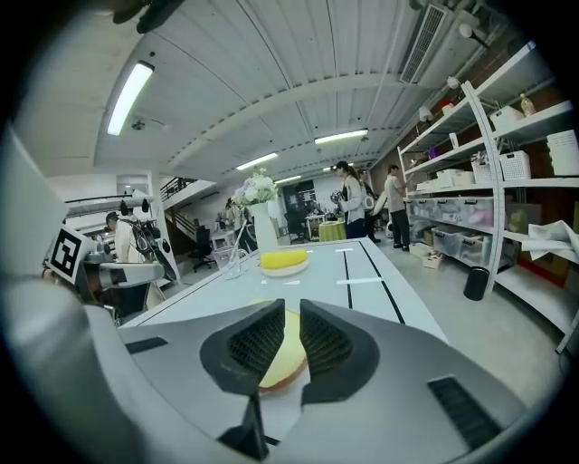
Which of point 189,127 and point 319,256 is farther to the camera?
point 189,127

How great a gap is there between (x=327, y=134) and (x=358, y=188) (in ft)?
8.299

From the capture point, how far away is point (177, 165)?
2632mm

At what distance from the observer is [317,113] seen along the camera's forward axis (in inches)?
88.67

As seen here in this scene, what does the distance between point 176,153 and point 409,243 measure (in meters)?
5.310

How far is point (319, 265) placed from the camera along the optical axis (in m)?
0.416

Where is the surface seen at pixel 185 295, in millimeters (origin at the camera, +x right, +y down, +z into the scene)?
(-321, 189, 323)

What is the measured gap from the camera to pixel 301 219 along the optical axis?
432.5 cm

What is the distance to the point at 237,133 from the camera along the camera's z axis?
2471 mm

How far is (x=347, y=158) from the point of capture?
476.3 centimetres

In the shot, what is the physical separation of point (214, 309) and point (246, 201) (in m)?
0.420

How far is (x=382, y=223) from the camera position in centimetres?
449.6

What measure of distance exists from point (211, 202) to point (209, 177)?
99.7cm

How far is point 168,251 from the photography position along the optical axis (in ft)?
7.367

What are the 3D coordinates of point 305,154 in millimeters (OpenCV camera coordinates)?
(438, -2633, 4213)

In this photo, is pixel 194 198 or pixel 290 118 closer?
pixel 290 118

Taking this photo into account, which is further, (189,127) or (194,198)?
(194,198)
